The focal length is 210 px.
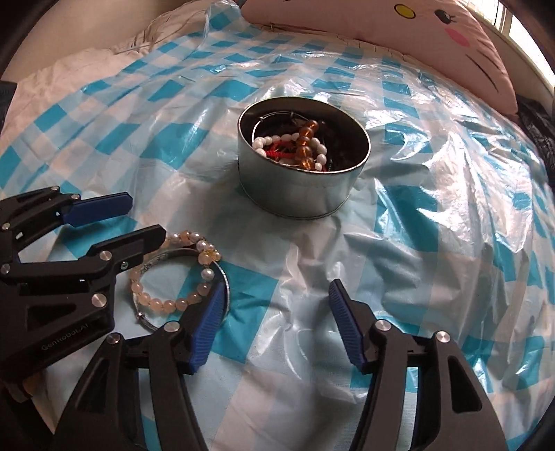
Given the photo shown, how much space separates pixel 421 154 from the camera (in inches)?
6.47

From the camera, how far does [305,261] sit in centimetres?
13.4

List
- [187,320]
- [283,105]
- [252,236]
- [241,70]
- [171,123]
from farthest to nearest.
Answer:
1. [241,70]
2. [171,123]
3. [283,105]
4. [252,236]
5. [187,320]

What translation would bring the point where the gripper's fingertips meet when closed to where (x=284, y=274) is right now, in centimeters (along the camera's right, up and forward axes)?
(0.2, 1.1, -0.2)

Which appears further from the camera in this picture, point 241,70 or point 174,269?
point 241,70

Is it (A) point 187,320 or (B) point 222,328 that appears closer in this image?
(A) point 187,320

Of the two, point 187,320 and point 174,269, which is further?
point 174,269

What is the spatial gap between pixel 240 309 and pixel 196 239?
5.3cm

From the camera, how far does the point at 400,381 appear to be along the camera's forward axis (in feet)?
0.148

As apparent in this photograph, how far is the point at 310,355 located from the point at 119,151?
0.245 metres

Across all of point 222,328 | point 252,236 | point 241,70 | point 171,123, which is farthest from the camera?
point 241,70

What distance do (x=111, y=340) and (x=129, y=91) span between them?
15.36 inches

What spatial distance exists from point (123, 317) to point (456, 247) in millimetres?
230

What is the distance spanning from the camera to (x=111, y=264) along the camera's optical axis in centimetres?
7.8

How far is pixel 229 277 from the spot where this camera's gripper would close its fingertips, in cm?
3.3

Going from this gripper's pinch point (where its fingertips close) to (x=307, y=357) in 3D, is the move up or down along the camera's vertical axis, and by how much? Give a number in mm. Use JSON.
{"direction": "down", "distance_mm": 27}

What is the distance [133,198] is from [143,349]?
12.8 cm

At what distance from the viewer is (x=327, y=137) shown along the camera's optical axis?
170mm

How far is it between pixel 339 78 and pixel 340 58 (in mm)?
197

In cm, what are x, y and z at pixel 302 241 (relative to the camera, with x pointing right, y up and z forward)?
(1.6, -0.6, 14.3)

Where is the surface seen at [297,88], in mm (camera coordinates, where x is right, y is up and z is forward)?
(25, 190, 234)

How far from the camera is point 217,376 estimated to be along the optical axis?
0.089m

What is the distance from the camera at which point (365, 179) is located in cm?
17.0

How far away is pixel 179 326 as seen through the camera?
7.2 cm

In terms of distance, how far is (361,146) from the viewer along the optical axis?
14.3 centimetres

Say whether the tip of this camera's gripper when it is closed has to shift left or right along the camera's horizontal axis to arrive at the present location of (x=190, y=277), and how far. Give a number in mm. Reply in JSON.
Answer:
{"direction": "left", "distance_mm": 55}

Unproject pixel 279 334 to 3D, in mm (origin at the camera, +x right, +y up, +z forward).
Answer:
(0, -53, 104)
